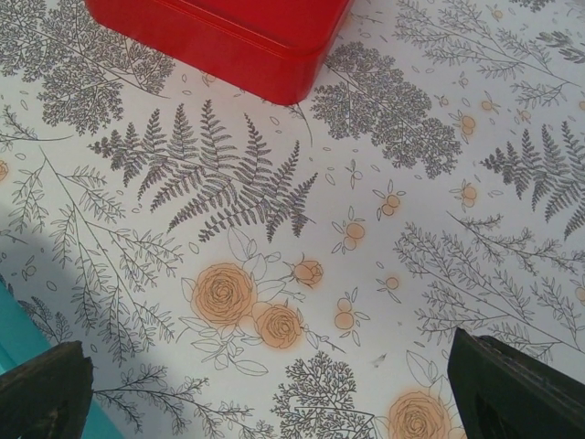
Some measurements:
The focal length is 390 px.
Query: Work out how far point (481, 380) is from the camera's viewpoint. (in centimeters) Round it. Return JSON.
Result: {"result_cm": 9}
Query: Is point (303, 55) nearer than 50 centimeters to the camera or not? Return JSON.
Result: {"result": true}
Query: Determine the distance from point (481, 380) to point (303, 55). (in centimeters) Round it. Return JSON.
Result: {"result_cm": 21}
Query: What's the depth of point (400, 337) in this frame (centimeters)? Round it. Return JSON.
Result: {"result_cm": 26}
